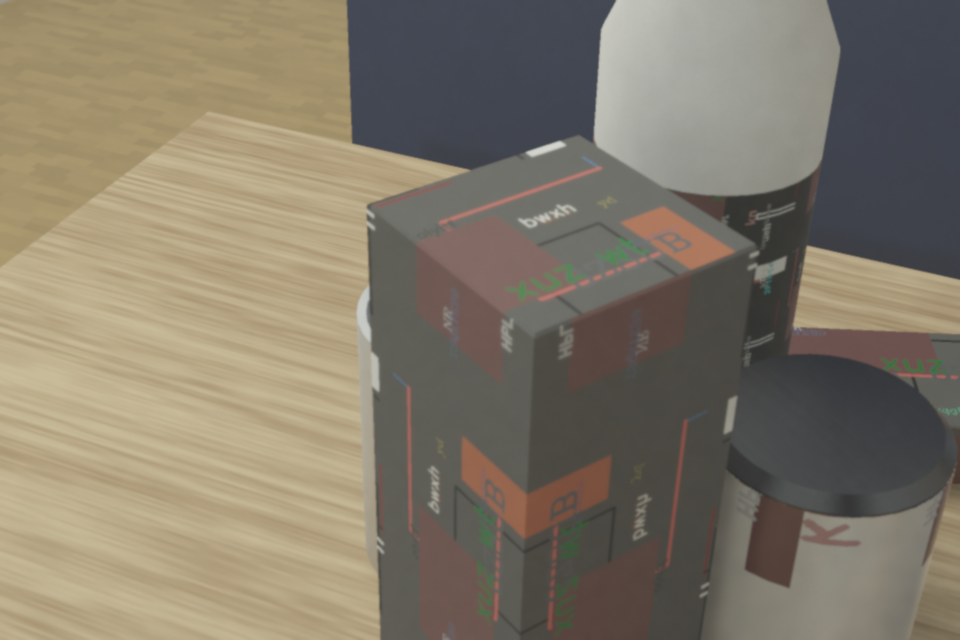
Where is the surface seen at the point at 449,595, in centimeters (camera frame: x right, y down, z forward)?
(-0.9, 7.7, 40.1)

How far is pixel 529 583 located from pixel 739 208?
151 millimetres

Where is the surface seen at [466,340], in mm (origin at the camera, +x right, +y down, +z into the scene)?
(-3, 5, 344)

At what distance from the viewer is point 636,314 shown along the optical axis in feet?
1.102

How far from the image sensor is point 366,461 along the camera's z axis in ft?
1.630

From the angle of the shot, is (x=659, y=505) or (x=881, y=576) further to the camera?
(x=881, y=576)

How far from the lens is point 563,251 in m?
0.347

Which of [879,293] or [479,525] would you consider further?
[879,293]

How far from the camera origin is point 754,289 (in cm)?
47.1

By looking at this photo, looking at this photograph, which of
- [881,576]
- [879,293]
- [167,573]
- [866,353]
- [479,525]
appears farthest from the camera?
[879,293]

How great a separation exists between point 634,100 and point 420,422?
5.16 inches

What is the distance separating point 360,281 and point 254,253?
0.058 metres

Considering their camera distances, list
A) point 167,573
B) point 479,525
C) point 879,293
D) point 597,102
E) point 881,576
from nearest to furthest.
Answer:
point 479,525 → point 881,576 → point 597,102 → point 167,573 → point 879,293

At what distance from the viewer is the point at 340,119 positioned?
259.2 centimetres

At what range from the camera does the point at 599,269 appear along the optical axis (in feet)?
1.118

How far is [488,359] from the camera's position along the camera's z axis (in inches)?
13.33

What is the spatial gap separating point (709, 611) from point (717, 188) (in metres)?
0.131

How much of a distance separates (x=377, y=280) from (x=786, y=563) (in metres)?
0.143

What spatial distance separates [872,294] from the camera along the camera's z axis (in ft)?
2.219

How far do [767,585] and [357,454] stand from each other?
0.683 ft

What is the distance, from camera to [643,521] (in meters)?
0.381

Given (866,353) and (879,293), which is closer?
(866,353)

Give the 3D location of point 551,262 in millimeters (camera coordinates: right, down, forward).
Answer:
(17, -14, 343)
